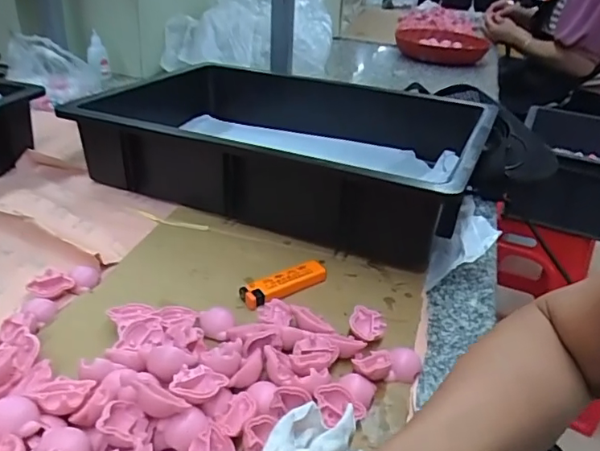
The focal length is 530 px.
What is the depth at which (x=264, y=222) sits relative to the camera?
0.533 m

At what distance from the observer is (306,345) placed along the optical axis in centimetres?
39.2

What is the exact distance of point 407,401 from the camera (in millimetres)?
377

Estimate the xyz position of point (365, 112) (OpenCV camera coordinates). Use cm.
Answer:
(9.3, -16.1, 75.1)

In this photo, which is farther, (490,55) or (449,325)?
(490,55)

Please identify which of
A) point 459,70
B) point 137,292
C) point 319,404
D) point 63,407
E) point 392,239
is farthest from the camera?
point 459,70

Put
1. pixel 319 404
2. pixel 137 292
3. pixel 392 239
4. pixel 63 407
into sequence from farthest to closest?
pixel 392 239
pixel 137 292
pixel 319 404
pixel 63 407

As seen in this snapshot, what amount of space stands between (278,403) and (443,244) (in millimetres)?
296

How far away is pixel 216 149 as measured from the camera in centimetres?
50.7

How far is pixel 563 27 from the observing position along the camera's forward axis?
169.0 cm

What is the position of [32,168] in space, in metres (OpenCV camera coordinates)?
(-0.318, -0.067, 0.627)

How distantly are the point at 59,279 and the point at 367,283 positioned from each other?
272 millimetres

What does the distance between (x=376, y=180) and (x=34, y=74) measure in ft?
2.156

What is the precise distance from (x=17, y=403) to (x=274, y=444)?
148 mm

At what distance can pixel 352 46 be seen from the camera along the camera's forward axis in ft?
5.367

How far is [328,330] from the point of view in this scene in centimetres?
41.8

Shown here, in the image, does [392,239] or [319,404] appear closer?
[319,404]

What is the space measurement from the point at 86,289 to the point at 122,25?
2.399 ft

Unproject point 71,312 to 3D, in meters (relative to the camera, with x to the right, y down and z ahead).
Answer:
(-0.183, 0.069, 0.424)

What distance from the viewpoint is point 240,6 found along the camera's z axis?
1.151 meters

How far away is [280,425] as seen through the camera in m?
0.315

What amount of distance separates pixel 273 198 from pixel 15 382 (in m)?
0.250

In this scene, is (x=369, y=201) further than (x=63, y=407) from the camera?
Yes
